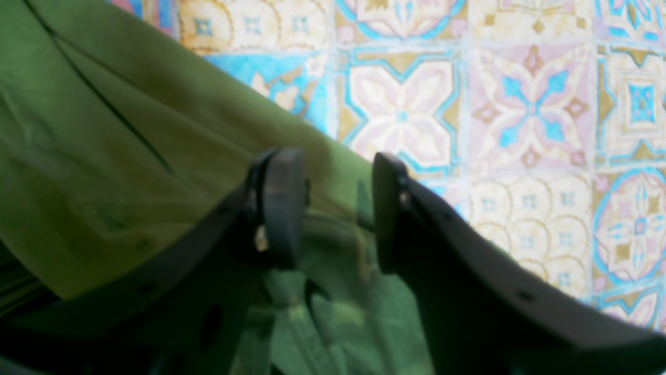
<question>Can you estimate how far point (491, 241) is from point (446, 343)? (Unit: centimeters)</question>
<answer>14.1</answer>
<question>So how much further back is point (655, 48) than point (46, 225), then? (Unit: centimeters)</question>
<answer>4.2</answer>
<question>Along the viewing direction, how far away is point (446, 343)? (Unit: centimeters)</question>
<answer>7.3</answer>
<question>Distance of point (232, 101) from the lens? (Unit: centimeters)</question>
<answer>15.1</answer>
